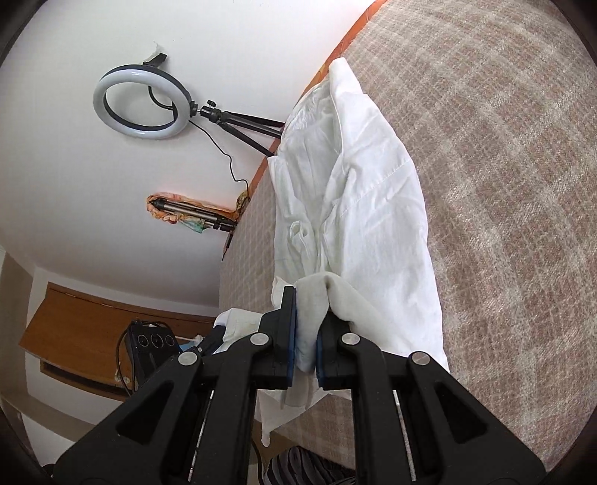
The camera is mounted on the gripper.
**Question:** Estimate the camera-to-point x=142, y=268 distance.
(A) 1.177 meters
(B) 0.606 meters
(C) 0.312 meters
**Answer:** (A) 1.177 meters

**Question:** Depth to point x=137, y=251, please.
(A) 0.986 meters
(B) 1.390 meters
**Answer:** (A) 0.986 meters

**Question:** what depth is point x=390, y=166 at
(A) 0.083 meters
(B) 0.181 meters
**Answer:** (B) 0.181 meters

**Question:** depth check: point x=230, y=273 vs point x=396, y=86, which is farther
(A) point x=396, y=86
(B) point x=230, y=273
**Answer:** (B) point x=230, y=273

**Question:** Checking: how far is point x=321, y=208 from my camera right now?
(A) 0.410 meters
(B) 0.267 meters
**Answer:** (B) 0.267 meters

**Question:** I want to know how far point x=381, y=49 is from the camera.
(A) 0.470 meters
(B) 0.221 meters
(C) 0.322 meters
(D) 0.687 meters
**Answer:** (B) 0.221 meters

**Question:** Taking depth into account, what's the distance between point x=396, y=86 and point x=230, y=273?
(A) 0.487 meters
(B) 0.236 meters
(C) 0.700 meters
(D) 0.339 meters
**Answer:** (C) 0.700 meters

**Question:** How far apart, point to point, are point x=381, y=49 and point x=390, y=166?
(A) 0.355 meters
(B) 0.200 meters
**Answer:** (B) 0.200 meters

